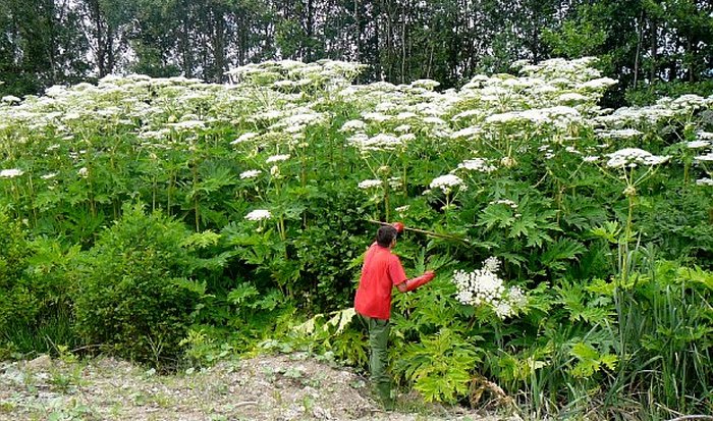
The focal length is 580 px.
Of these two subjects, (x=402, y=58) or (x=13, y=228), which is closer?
(x=13, y=228)

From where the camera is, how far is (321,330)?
545cm

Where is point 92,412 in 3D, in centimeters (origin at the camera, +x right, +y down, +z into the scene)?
(-177, 135, 393)

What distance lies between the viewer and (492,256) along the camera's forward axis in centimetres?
545

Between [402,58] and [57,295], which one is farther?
[402,58]

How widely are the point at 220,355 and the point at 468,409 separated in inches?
87.5

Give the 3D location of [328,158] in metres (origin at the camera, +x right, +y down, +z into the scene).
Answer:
(-0.34, -0.63, 7.05)

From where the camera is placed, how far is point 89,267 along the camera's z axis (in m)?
5.60

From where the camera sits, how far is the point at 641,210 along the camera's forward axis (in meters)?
5.83

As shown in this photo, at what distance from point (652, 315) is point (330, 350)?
2734 millimetres

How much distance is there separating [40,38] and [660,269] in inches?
1297

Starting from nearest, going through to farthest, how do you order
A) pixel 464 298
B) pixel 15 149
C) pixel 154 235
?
1. pixel 464 298
2. pixel 154 235
3. pixel 15 149

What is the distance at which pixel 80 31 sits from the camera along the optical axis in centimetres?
3453

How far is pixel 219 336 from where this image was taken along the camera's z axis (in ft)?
18.8

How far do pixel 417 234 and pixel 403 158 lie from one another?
0.81m

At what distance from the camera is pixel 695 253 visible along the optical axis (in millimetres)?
5383

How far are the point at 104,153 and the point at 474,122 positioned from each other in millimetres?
4730

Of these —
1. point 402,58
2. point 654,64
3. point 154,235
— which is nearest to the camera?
point 154,235

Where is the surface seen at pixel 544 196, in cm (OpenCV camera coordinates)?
(191, -15, 595)

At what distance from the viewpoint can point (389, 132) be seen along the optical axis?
6.71 m

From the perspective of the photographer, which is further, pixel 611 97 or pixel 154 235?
pixel 611 97

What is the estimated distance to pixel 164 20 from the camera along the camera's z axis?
111 feet

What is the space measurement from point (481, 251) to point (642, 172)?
2.43 meters
